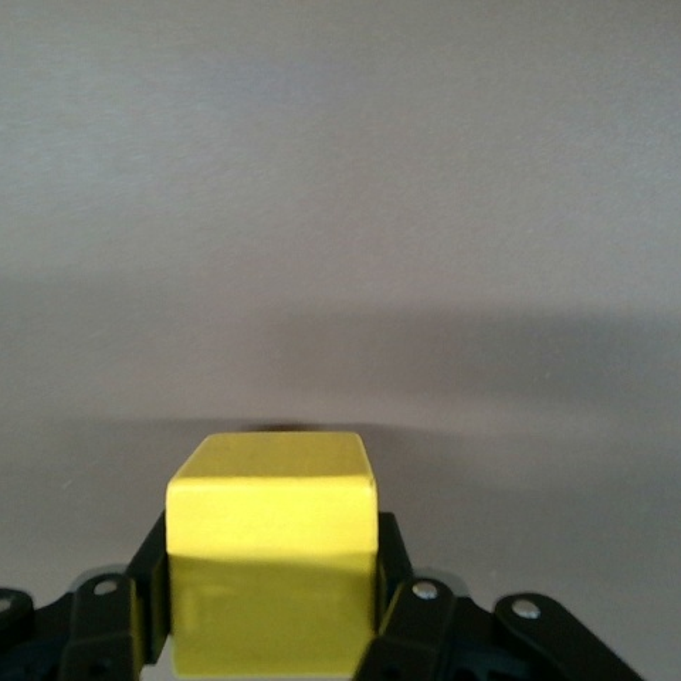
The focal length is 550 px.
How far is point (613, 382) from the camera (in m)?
0.19
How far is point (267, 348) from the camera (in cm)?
19.1
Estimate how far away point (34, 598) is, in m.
0.21
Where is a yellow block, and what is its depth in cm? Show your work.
Position in the image: (273, 511)
Endpoints: (168, 554), (375, 554)
Apparent size = 375 − 168 = 207 px
True size ≈ 4.8 cm
Distance = focal length × true size / apparent size = 550 × 4.8 / 207 = 12.8 cm
